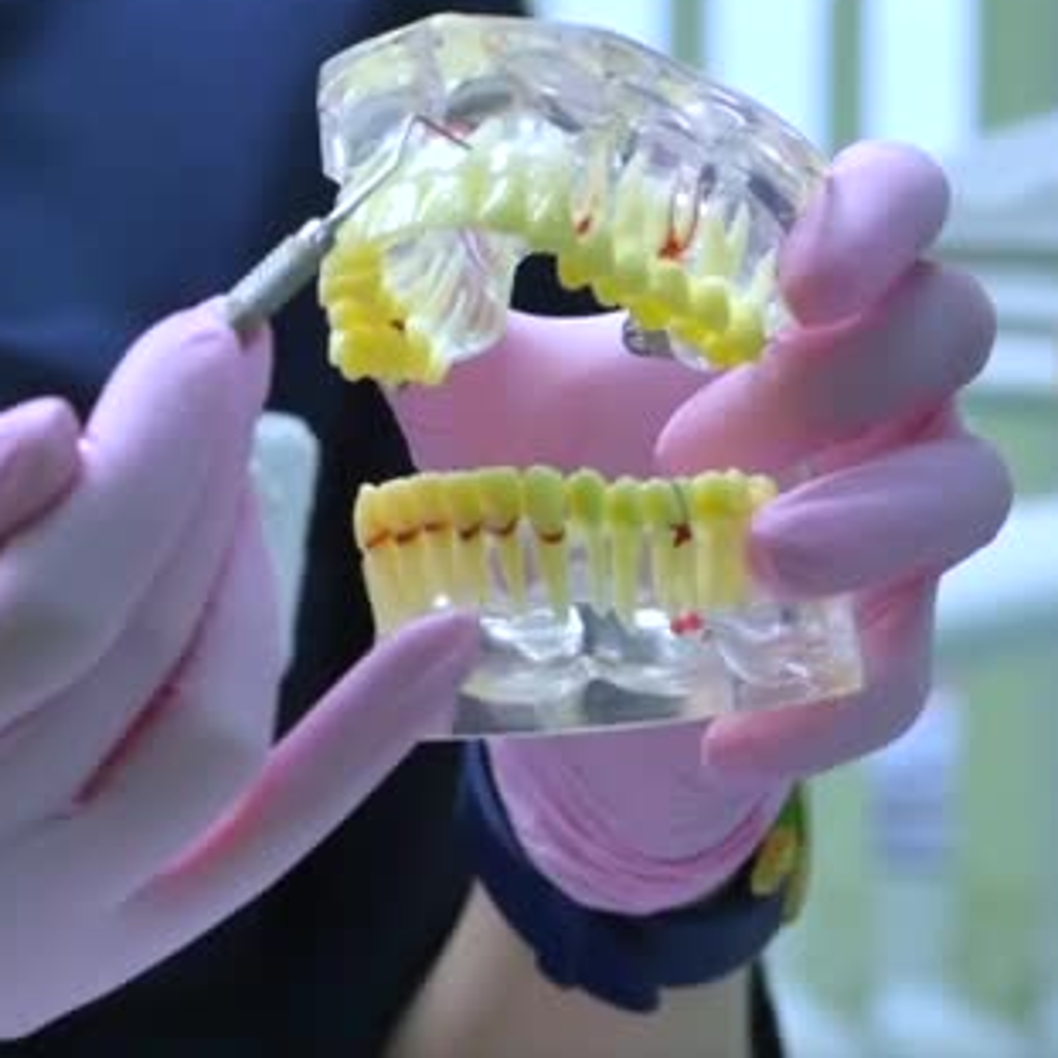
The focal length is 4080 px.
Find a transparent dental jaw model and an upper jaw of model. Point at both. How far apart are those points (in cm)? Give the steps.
Transparent dental jaw model: at (641, 253), depth ~ 55.3 cm
Upper jaw of model: at (549, 188), depth ~ 55.1 cm
Gap in the image plane ~ 1.5 cm
Depth gap = 55.3 - 55.1 = 0.2 cm
Straight-line distance = sqrt(gap in the image plane**2 + depth gap**2) = sqrt(1.5**2 + 0.2**2) = 1.5 cm
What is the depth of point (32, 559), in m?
0.51
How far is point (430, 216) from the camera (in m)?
0.55
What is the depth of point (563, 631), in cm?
56.9
